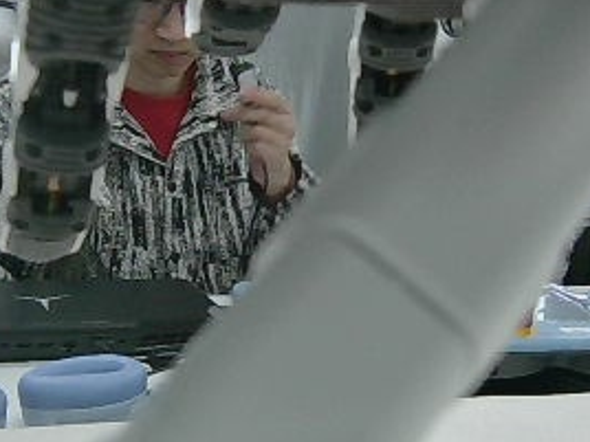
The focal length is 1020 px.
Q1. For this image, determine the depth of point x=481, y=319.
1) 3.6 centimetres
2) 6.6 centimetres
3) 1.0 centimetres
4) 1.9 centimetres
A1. 2

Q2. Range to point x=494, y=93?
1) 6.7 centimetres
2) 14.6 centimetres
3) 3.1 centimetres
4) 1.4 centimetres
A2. 1

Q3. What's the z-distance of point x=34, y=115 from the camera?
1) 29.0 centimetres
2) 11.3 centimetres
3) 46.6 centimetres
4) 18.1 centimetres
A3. 4

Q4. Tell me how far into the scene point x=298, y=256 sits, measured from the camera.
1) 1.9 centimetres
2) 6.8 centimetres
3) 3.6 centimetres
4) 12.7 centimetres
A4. 2

